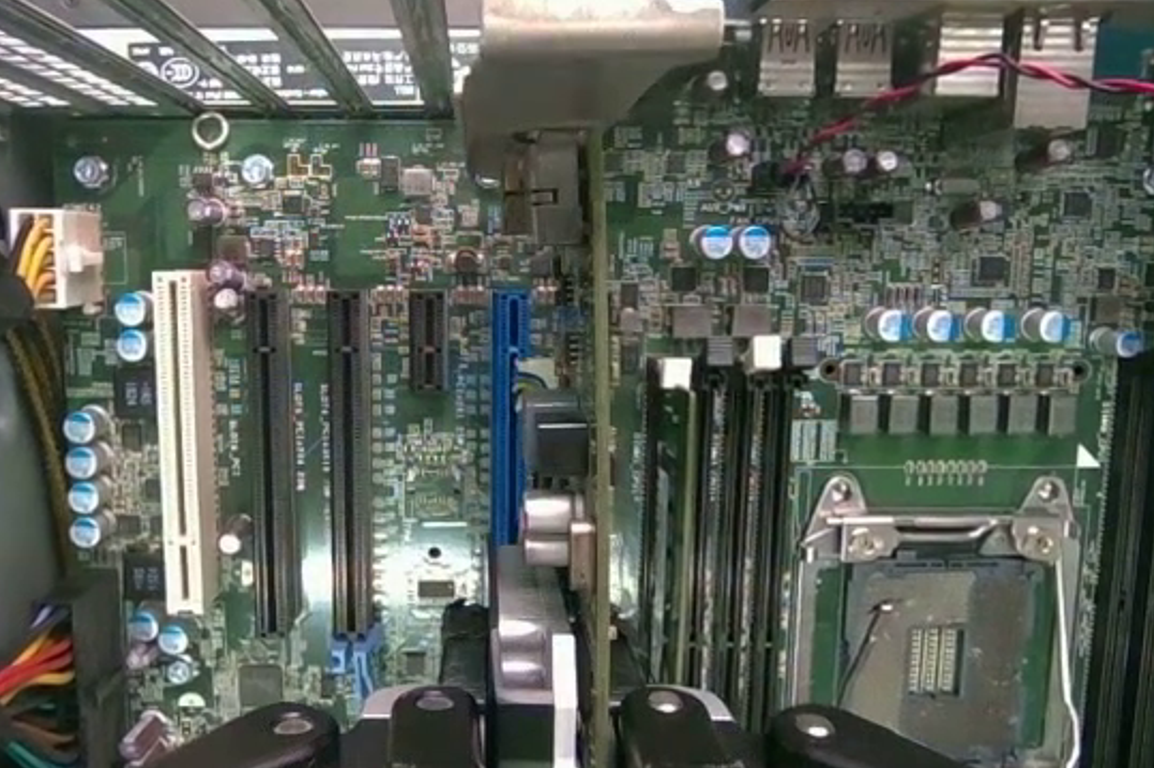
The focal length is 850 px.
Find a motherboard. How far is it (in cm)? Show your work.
Location: (872, 336)
Opposite edges: (71, 397), (1108, 451)
Span in the image = √((1108 - 71)² + (451 - 397)²) = 1038 px
Real span ≈ 27.2 cm
Distance from the camera = focal length · real span / span in the image = 850 · 27.2 / 1038 = 22.3 cm
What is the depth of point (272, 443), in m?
0.216
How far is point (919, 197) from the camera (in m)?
0.212
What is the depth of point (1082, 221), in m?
0.213
